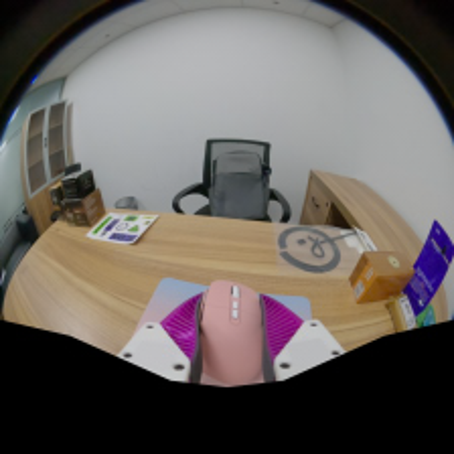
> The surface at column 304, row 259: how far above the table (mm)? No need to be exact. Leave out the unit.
0
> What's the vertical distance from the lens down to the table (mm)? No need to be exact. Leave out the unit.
250
